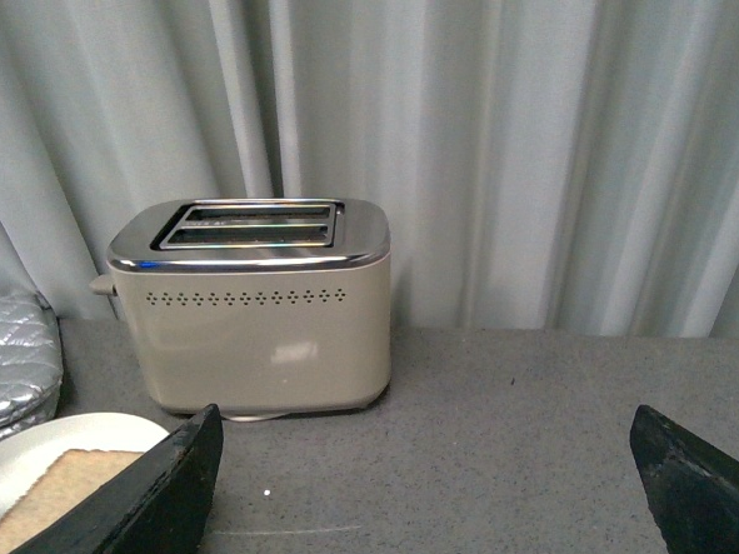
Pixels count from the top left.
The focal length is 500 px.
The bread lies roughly 33.3 cm from the fingertips.
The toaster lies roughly 34.5 cm from the fingertips.
